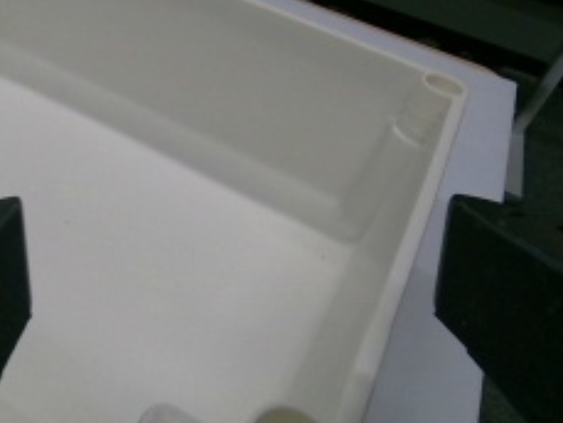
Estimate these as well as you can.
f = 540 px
distance to the spot at column 165, row 104 minus distance to the spot at column 249, row 291 = 5.6 cm
depth to the spot at column 544, row 190 = 164.0 cm
the spot at column 261, row 79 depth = 26.4 cm
nearest to cam (the spot at column 495, row 276|the spot at column 534, row 65) = the spot at column 495, row 276
